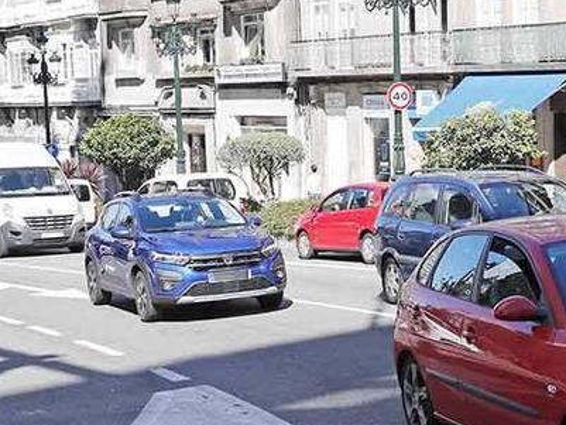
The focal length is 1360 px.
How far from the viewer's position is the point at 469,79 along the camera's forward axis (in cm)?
3667

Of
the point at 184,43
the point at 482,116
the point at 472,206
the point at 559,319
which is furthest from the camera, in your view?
the point at 184,43

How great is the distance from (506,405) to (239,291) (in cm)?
920

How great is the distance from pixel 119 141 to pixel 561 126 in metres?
14.3

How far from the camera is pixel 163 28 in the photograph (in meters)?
49.1

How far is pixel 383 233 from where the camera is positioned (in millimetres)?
18213

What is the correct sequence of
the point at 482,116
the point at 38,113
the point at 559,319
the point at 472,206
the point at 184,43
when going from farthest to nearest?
the point at 38,113 → the point at 184,43 → the point at 482,116 → the point at 472,206 → the point at 559,319

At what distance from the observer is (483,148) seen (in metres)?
27.1

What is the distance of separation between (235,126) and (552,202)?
3283 cm

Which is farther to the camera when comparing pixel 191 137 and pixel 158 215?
pixel 191 137

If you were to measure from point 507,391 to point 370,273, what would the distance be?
47.2 ft

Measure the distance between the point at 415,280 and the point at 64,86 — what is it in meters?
53.5

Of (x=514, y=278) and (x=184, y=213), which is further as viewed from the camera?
(x=184, y=213)

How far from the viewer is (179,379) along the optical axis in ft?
41.5

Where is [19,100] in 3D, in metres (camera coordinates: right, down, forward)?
(-12.11, -5.19, 67.32)

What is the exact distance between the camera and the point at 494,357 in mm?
7624

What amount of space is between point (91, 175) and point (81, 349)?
99.7 feet

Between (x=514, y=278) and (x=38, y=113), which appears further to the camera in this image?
(x=38, y=113)

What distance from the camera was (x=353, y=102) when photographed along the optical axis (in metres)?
43.2

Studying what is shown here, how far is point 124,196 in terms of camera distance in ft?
65.8

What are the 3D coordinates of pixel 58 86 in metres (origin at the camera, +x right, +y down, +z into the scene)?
(-9.51, -5.42, 61.95)

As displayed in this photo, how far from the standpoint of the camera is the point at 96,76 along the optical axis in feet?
191

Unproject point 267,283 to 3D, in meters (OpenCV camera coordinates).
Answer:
(-0.17, 0.85, 16.63)
